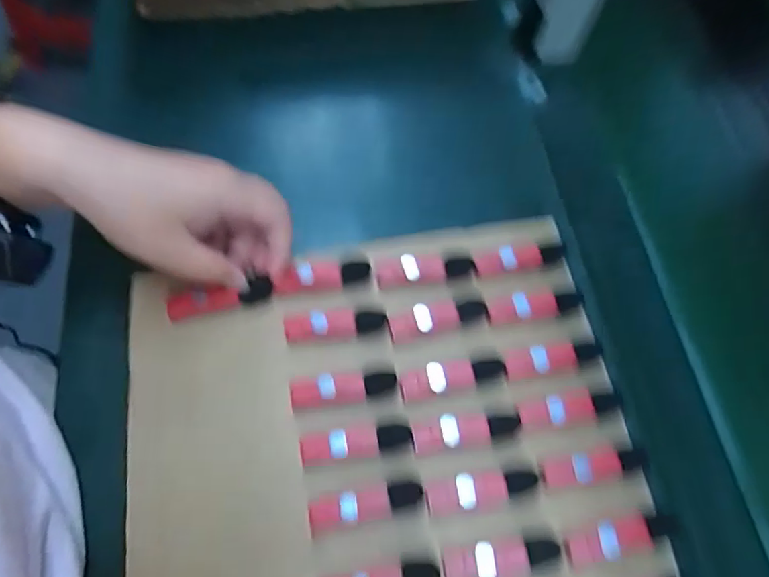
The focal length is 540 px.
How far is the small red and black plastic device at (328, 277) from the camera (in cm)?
35.9
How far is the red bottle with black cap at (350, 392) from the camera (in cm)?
32.3
